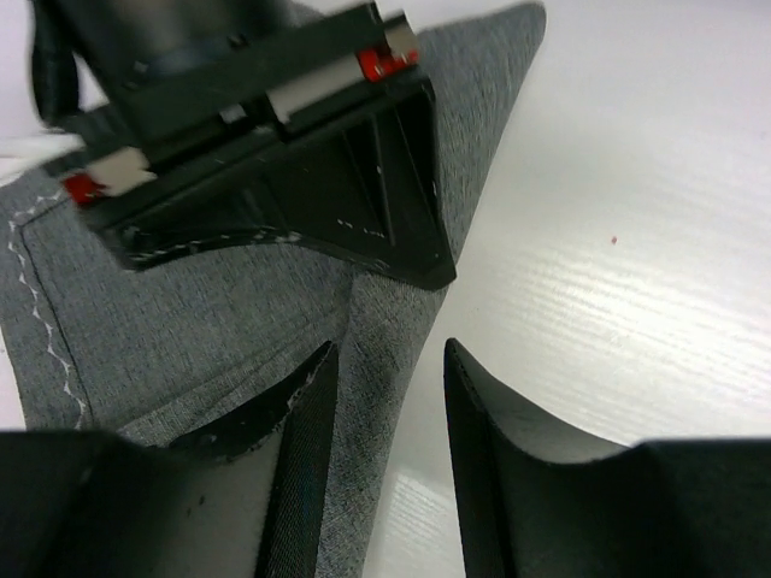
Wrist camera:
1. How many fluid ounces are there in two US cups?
There are 16 US fluid ounces in two US cups.
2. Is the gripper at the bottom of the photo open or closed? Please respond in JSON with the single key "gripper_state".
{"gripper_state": "open"}
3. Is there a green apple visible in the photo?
No, there is not.
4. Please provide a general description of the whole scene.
A piece of dark grey fabric with pale stitching along one edge lies on a light-coloured, smooth surface. Black mechanical parts with red and white details extend over the fabric from the upper left. Two dark fingers are visible in the foreground at the bottom of the view.
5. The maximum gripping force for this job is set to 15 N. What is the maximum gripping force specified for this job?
15 N
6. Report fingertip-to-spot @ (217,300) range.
About 11.3 cm.
